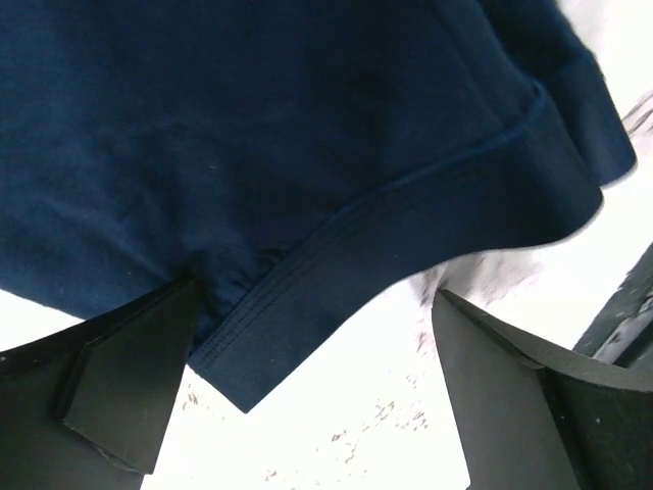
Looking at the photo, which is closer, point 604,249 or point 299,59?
point 299,59

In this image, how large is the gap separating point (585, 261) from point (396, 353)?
0.085 metres

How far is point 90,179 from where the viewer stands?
0.119 meters

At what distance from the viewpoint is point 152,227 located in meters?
0.128

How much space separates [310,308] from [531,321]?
0.290 feet

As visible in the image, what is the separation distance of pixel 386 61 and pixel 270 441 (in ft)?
0.832

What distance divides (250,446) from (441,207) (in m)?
0.238

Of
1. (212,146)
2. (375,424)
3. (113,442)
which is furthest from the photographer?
(375,424)

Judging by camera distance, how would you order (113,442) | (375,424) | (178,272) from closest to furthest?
(113,442)
(178,272)
(375,424)

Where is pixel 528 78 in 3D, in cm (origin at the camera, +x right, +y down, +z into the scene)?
(4.6, -4.0, 9.2)

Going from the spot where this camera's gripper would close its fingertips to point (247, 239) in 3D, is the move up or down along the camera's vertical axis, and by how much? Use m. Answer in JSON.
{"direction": "up", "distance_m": 0.022}

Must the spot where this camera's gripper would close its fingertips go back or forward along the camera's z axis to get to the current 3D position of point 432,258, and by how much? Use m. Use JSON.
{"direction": "back", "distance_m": 0.021}

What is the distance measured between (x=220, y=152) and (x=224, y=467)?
29.1cm

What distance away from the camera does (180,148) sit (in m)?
0.111

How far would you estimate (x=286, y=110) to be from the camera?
10.0 cm

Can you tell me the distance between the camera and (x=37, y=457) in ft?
0.226

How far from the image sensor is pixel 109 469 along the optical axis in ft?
0.290

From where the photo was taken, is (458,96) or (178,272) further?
(178,272)

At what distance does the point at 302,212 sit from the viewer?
4.75 inches

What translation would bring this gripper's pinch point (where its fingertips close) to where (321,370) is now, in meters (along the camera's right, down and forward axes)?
(0.003, 0.040, 0.047)

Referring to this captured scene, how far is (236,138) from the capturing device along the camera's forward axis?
107mm

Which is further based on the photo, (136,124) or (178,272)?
(178,272)

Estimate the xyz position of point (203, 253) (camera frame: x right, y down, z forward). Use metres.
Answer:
(-0.042, 0.001, 0.133)

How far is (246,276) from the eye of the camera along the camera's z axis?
137 millimetres

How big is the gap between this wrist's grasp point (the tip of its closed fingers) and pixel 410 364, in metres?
0.068

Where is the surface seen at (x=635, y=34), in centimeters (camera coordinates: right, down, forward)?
(6.6, -4.6, 8.5)

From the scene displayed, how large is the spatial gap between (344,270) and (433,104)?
0.190ft
